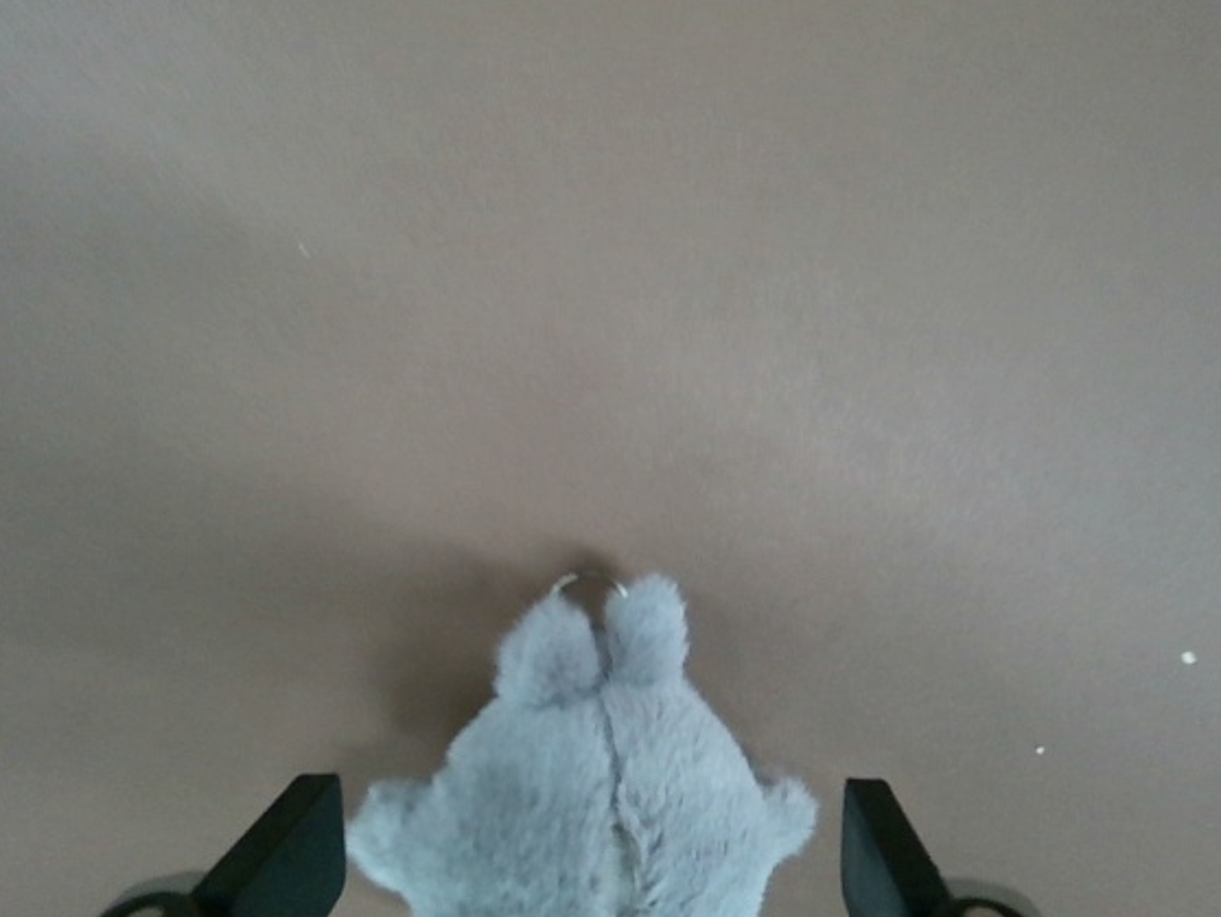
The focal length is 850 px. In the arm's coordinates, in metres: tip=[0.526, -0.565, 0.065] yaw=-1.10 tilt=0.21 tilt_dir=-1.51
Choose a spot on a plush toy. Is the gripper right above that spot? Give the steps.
Plush toy: at (596, 845)
Spot straight below the gripper: (590, 819)
Gap right in the image ≈ 0.001 m
Gap up in the image ≈ -0.005 m
Image right, in the arm's axes = (cos(yaw), sin(yaw)) = (cos(-1.10), sin(-1.10)) = (0.454, -0.891)
Image up, in the arm's axes = (-sin(yaw), cos(yaw)) = (0.891, 0.454)
Move = gap right × image right + gap up × image up = 0.001 × (0.454, -0.891) + (-0.005) × (0.891, 0.454) = (-0.004, -0.003) m
New position = tip + move = (0.526, -0.565) + (-0.004, -0.003) = (0.522, -0.568) m
Distance to move = √((-0.004)² + (-0.003)²) = 0.005 m
Lined up (within 0.02 m)? 0.005 < 0.02, so yes
